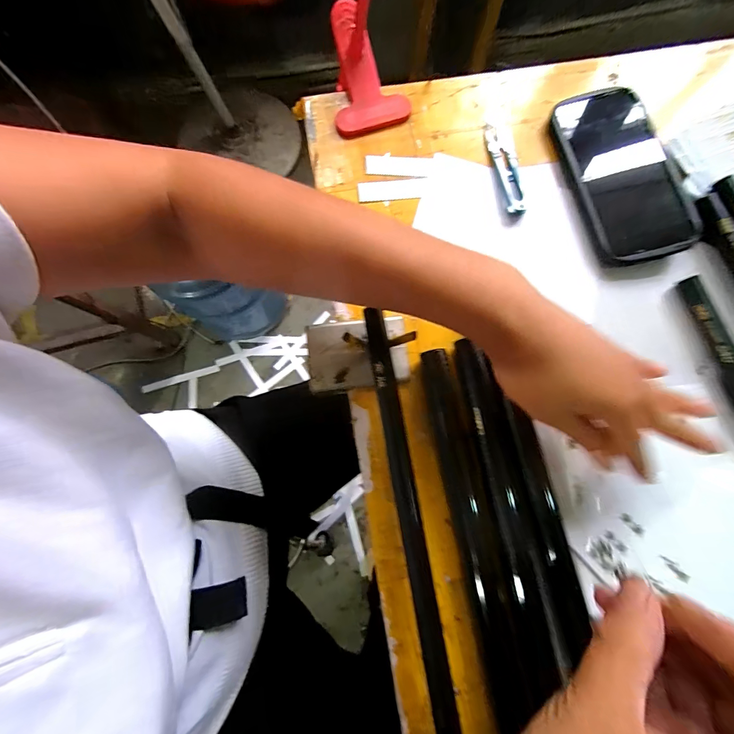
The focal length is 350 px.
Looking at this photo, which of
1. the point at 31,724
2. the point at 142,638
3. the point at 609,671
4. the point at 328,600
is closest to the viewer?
the point at 609,671

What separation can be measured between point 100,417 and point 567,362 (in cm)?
29.4

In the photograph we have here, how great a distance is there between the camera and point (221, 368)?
40.50 inches

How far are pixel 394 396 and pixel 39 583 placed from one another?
0.752ft

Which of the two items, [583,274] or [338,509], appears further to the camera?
[338,509]

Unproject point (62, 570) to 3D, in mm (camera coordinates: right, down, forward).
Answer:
(-154, 103, 178)

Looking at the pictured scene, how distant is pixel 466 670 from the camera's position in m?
0.252

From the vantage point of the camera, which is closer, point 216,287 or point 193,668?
point 193,668

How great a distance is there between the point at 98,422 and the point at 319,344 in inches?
6.31

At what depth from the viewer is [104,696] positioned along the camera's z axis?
189 millimetres

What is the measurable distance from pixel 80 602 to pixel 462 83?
1.636ft

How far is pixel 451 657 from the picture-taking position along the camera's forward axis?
0.257 m

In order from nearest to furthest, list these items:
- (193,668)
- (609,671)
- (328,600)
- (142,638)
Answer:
(609,671), (142,638), (193,668), (328,600)

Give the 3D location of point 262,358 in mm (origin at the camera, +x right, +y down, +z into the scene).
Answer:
(-306, -26, 1037)

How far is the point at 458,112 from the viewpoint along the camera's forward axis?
34.2 cm

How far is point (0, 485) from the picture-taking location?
0.552 feet

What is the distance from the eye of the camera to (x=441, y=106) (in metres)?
0.345

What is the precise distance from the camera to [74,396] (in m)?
0.214

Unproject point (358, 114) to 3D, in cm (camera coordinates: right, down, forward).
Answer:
(-0.8, -24.1, 33.7)

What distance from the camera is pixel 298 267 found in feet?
0.727

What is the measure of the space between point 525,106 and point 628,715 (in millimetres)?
439

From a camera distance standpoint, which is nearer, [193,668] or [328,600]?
[193,668]

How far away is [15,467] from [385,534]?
0.736 feet
